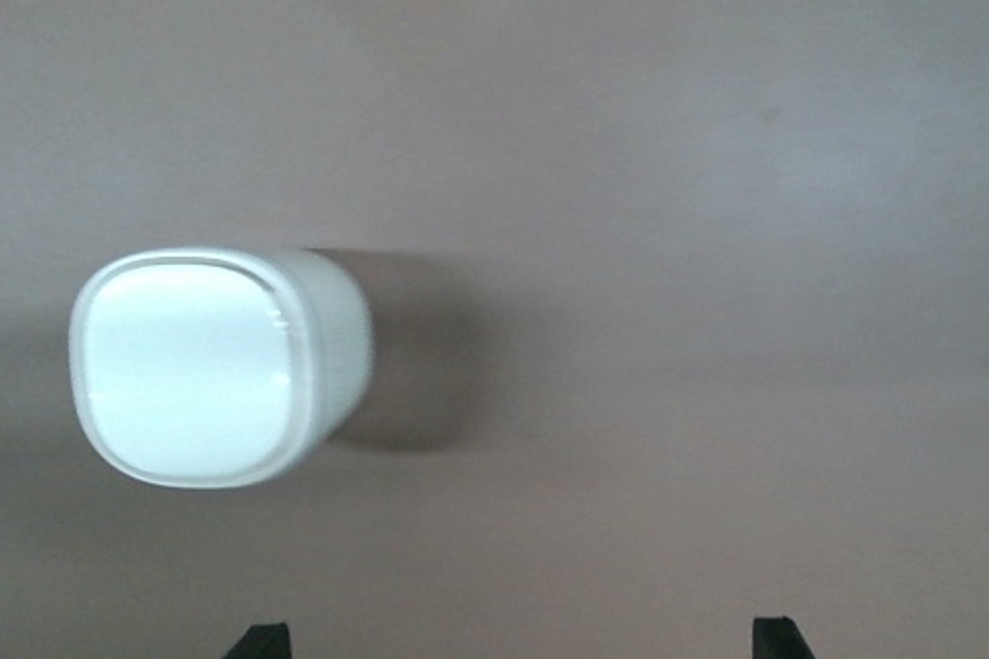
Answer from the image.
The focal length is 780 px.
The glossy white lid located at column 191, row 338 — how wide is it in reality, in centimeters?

12.8 cm.

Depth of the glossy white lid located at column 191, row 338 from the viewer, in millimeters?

406 mm.

